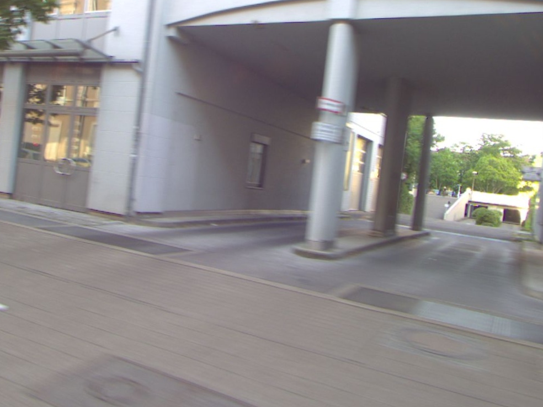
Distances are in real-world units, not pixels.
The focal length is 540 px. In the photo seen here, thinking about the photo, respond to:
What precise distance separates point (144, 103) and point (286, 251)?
14.1ft

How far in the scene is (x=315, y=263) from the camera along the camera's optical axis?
964cm

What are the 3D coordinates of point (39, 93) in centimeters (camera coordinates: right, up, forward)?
(-804, 368, 1790)

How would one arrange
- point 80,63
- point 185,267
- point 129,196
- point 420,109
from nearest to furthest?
point 185,267, point 129,196, point 80,63, point 420,109

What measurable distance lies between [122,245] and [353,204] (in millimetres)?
25116

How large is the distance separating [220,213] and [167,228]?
11.6ft

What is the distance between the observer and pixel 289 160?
64.2 feet

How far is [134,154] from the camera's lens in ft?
37.7

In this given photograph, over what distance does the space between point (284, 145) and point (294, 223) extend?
2845 millimetres

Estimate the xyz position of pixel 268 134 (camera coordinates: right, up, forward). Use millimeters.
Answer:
(-135, 2148, 17655)

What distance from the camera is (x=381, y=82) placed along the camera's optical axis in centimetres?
1578

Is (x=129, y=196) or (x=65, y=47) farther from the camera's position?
(x=65, y=47)

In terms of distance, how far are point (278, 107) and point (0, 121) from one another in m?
8.67

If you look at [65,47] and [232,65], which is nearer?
[65,47]

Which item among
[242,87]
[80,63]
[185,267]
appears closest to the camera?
[185,267]

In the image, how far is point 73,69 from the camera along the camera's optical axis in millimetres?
12571

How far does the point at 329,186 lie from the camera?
10333mm

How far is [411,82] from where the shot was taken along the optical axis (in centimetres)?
1536

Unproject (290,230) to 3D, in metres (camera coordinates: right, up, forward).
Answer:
(0.48, -0.69, 15.09)

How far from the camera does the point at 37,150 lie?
513 inches

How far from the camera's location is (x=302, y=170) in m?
20.9

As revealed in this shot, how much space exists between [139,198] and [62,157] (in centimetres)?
264

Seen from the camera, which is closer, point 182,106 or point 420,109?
point 182,106
